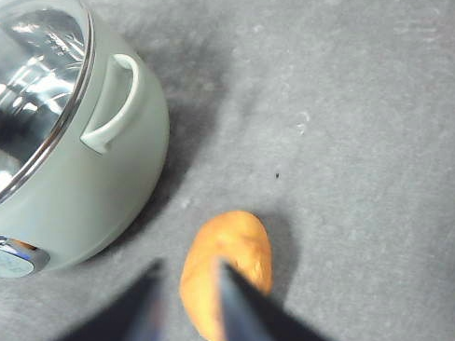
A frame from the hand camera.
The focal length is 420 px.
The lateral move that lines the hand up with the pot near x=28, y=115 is 16.8 centimeters left.
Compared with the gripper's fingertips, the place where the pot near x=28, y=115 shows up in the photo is higher.
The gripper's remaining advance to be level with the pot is 31.6 centimeters.
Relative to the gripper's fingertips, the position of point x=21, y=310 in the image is lower.
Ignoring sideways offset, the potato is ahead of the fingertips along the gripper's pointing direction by 14.5 centimeters.
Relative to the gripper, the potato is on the right.
